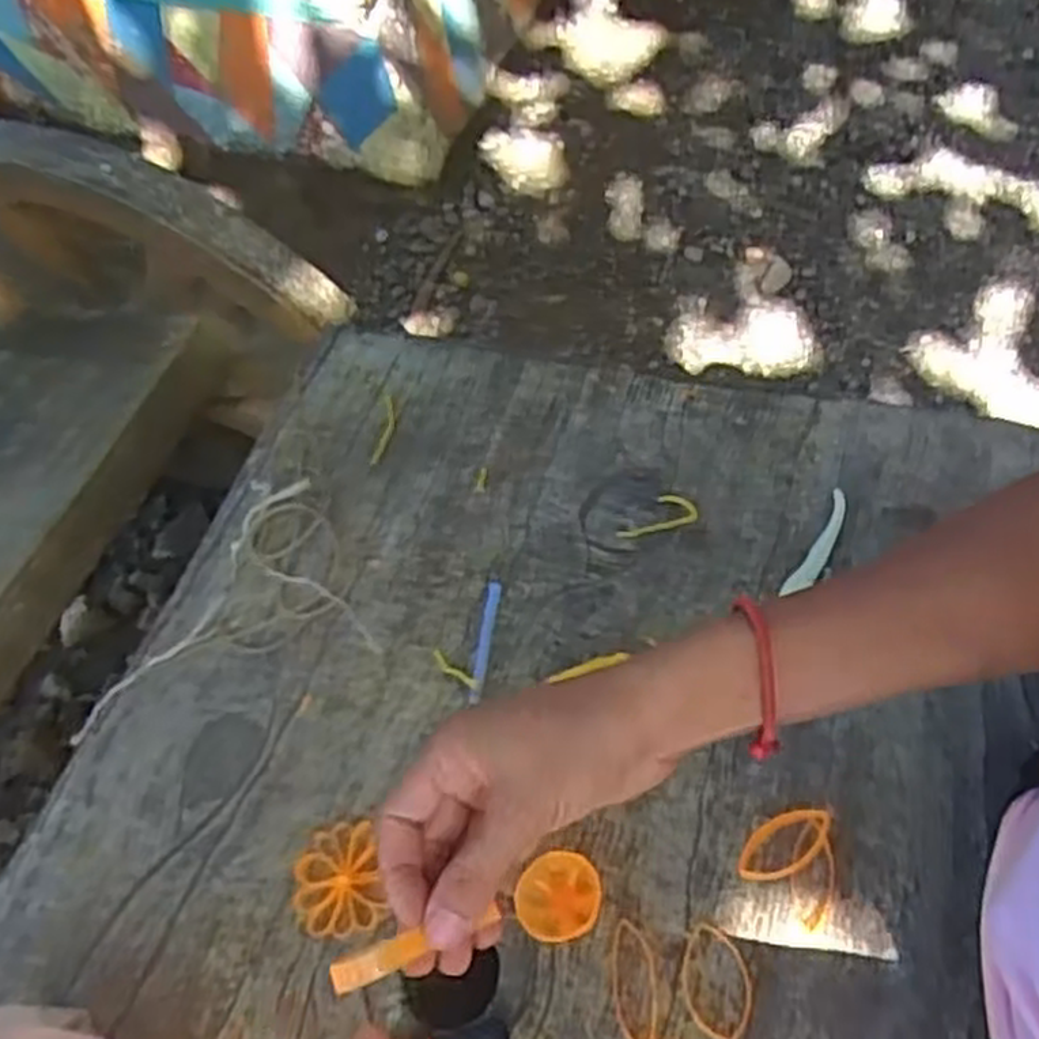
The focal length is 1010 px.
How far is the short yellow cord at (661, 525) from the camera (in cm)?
72.8
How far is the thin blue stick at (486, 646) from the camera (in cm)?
68.7
